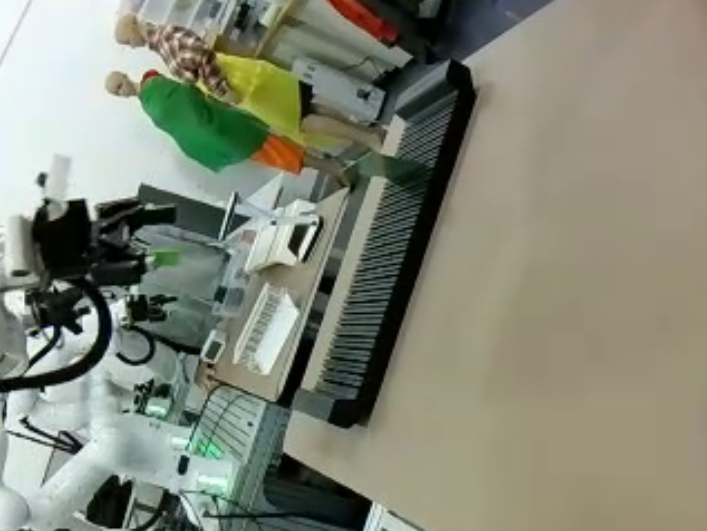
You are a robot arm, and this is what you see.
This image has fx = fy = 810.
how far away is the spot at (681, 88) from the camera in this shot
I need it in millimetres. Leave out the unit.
583
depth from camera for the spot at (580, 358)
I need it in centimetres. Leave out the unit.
58.4
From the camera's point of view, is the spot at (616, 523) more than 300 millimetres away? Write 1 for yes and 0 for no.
1
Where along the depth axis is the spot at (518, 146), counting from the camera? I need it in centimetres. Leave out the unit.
83.5
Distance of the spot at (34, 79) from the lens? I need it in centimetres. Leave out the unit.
505.7
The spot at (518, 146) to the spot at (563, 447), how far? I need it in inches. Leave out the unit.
14.9
